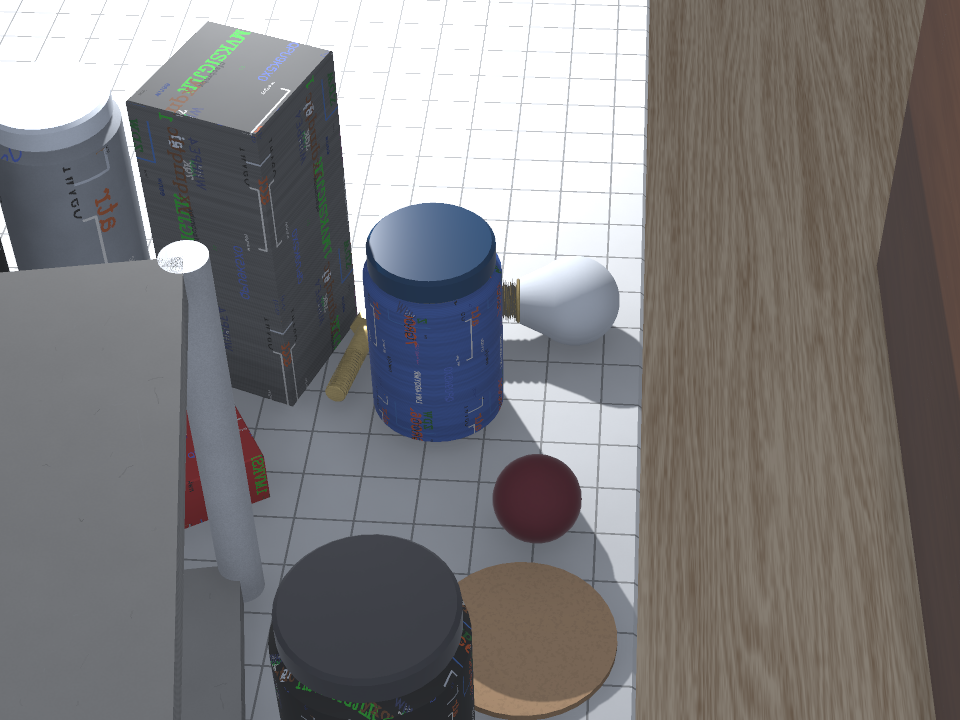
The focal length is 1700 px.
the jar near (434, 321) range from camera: 33.3 in.
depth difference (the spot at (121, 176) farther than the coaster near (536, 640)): 5.0 in.
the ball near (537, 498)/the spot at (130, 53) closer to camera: The ball near (537, 498).
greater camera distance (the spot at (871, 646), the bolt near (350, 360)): The spot at (871, 646).
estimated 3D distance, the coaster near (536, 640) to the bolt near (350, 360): 8.3 in.
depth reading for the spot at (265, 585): 33.3 in.
